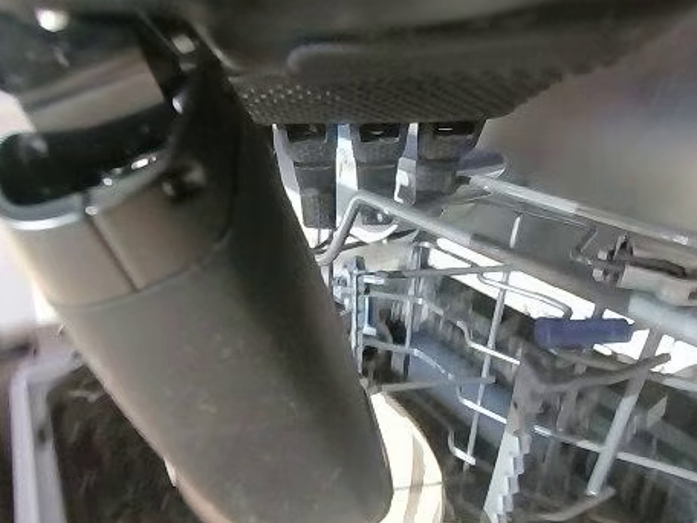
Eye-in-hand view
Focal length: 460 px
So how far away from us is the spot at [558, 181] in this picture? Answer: 189 millimetres.
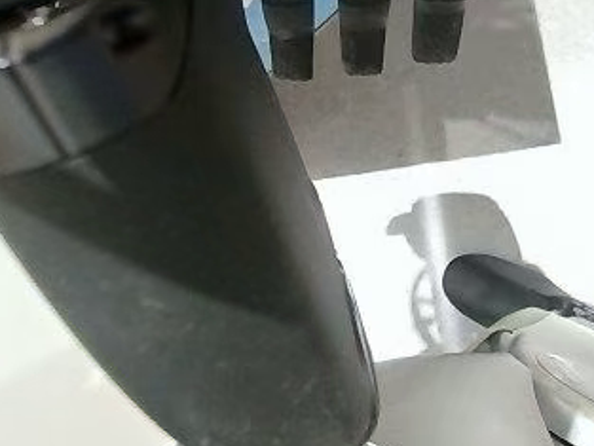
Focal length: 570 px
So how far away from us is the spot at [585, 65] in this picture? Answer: 599 millimetres.
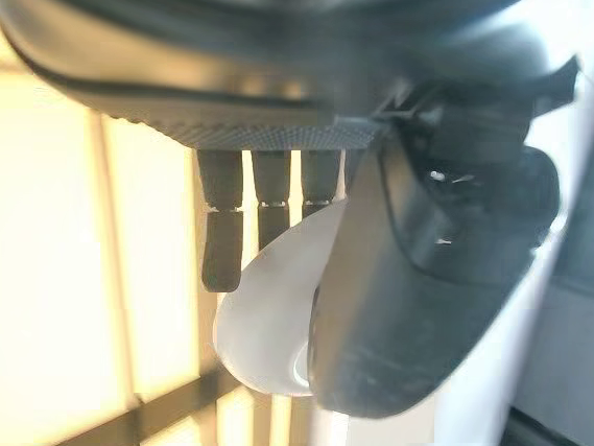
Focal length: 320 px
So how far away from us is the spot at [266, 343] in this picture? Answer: 139 millimetres.
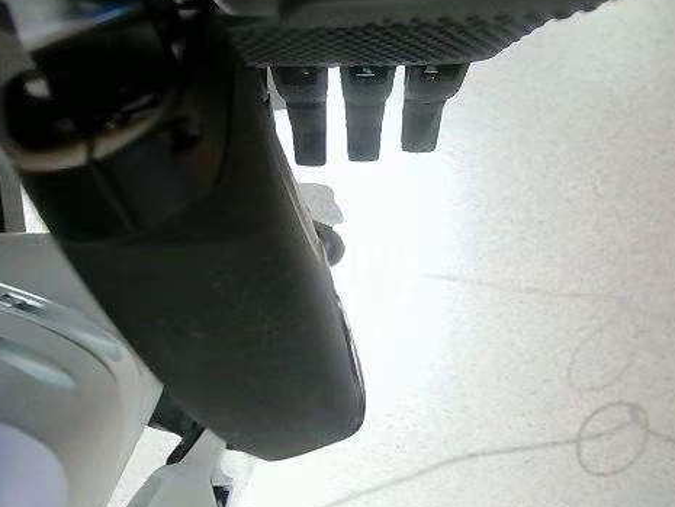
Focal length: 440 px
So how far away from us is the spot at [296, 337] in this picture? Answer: 78 millimetres.
